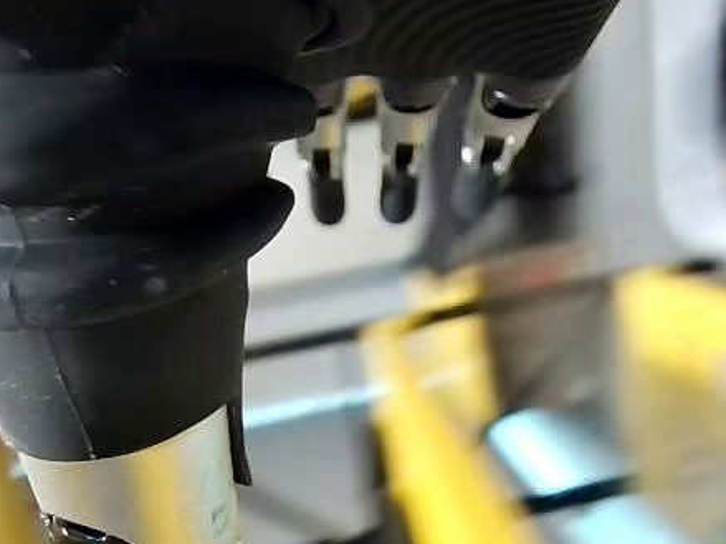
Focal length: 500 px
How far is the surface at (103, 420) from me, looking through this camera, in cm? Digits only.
6.4
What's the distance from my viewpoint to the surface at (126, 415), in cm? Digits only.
6.5
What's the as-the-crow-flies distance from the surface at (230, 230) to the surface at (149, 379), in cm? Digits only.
2.3
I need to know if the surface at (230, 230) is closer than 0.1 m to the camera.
Yes
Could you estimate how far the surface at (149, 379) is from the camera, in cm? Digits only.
6.4
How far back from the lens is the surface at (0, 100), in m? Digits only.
0.043
